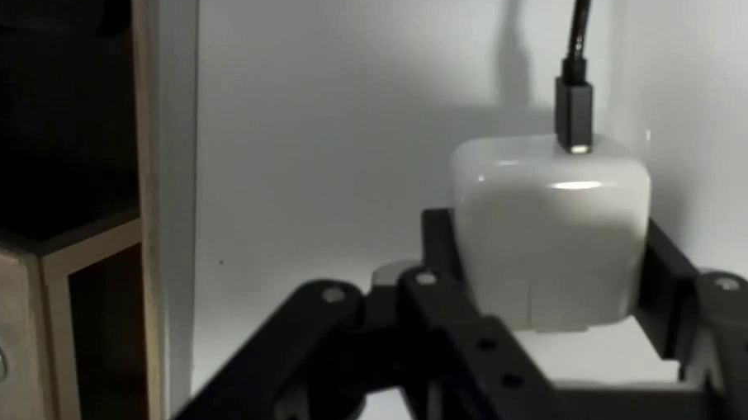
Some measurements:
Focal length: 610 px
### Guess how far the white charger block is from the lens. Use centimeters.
Around 14.5 cm

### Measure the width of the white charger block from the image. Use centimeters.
Around 4.7 cm

